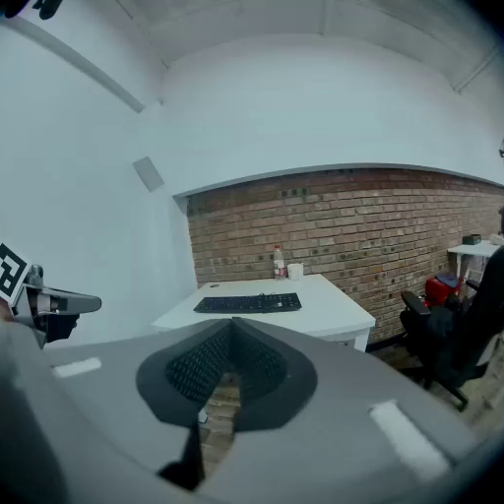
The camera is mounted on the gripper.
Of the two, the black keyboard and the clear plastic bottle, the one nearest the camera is the black keyboard.
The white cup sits 0.860 m from the camera.
